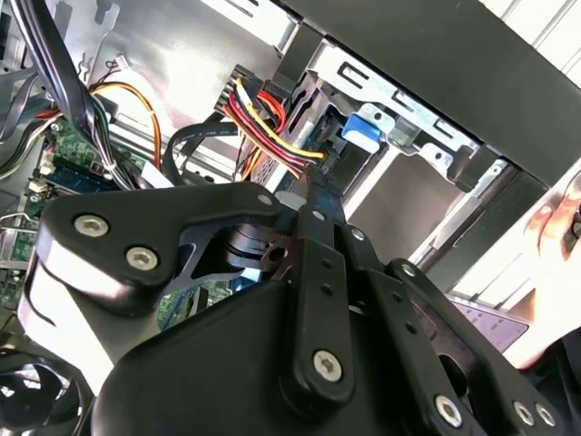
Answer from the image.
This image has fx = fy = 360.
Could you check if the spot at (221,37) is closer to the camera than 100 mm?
no

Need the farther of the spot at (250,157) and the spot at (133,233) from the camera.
the spot at (250,157)

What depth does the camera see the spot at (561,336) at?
470 mm

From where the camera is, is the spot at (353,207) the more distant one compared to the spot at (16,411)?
no

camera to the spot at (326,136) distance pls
164 mm

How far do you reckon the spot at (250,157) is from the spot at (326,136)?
99 mm

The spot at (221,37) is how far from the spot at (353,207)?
184 mm

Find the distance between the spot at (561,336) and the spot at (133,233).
578 mm

